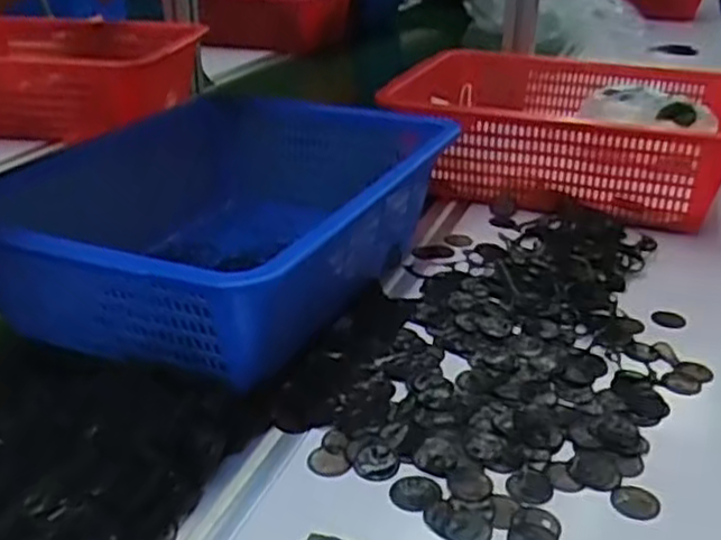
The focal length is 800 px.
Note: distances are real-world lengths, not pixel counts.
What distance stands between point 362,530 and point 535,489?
108 mm

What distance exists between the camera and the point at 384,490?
1.572 ft

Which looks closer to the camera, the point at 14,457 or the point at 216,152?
the point at 14,457

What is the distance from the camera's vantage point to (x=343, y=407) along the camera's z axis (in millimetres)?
545

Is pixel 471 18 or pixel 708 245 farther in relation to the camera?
pixel 471 18

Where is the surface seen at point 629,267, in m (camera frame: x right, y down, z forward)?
(0.250, -0.003, 0.738)

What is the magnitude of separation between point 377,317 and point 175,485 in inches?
9.62

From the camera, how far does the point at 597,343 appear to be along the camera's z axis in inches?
24.33

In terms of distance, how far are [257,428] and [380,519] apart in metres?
0.114

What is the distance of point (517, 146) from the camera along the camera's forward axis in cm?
80.7

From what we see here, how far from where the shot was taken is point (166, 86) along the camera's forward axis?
1124mm

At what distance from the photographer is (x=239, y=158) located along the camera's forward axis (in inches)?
32.67

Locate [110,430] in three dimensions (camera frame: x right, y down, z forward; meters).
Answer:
(-0.157, 0.101, 0.502)

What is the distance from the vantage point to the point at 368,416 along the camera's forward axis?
538mm

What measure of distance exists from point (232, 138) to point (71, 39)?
55.9 cm

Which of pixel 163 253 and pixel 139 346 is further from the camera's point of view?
pixel 163 253

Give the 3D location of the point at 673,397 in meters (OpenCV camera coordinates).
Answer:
(0.225, 0.092, 0.572)

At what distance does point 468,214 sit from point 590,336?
0.239 metres

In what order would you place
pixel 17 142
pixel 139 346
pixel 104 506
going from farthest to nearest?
1. pixel 17 142
2. pixel 139 346
3. pixel 104 506

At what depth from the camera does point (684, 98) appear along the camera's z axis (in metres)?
0.993

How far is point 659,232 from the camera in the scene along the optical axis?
805 mm

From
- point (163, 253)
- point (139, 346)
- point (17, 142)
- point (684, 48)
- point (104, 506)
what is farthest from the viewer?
point (684, 48)

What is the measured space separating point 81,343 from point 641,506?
15.74 inches
